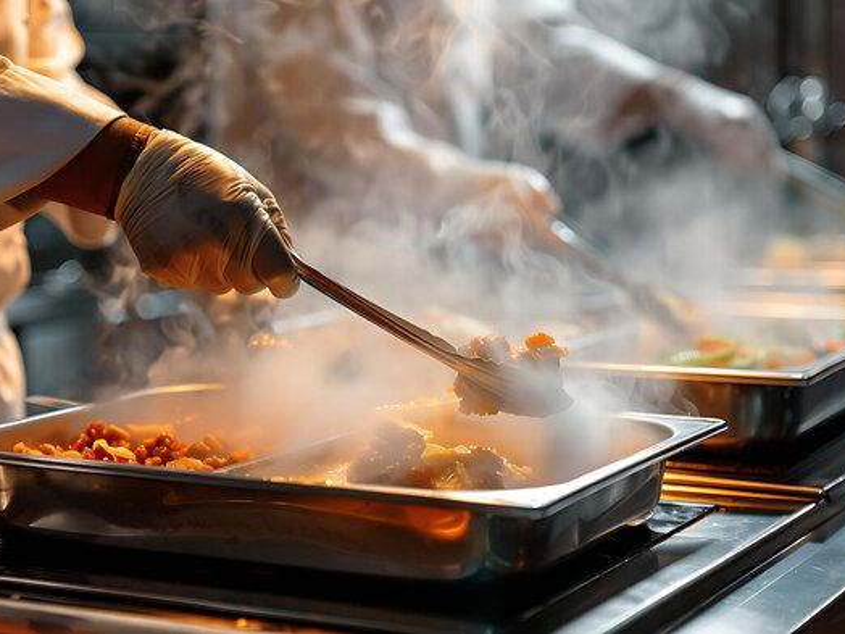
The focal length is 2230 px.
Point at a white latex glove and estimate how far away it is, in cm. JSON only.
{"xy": [203, 221], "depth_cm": 159.0}
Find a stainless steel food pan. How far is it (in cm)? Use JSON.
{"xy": [765, 387], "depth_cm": 196.2}
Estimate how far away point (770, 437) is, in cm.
196.0
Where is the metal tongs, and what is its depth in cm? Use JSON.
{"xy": [474, 371], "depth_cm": 165.5}
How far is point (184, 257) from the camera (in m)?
1.598
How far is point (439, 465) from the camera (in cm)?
158.6
